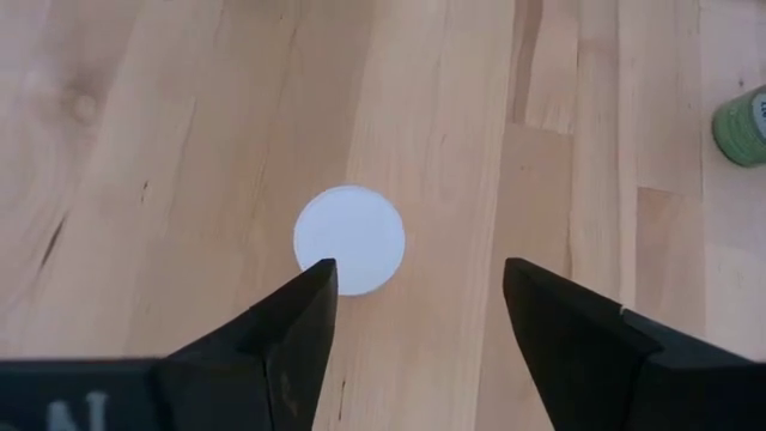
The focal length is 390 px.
Input: Quick one: fingertip distance to the white cap, in cm? Round it. Just the number.
Output: 5
